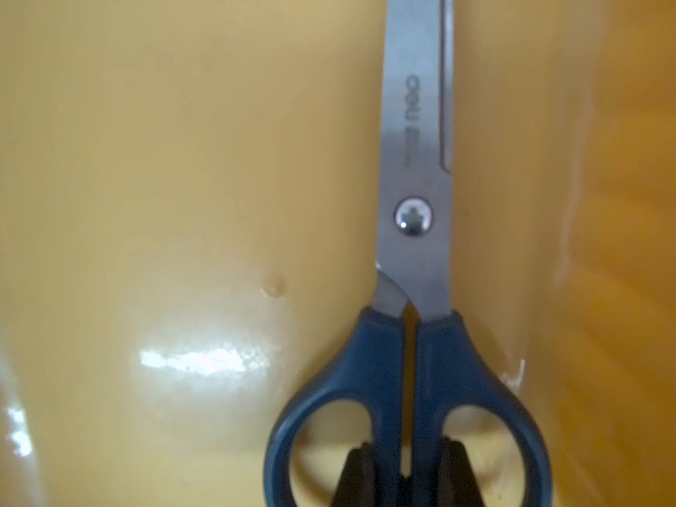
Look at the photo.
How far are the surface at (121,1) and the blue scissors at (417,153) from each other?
Around 64 mm, point to point.
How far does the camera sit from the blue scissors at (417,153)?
About 75 mm from the camera.
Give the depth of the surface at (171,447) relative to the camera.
It's roughly 110 mm from the lens.
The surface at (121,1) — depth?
The depth is 82 mm.
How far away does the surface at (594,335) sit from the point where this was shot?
It's roughly 77 mm from the lens.
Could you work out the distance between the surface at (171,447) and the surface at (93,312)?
Around 38 mm.
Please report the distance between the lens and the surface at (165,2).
Approximately 81 mm.
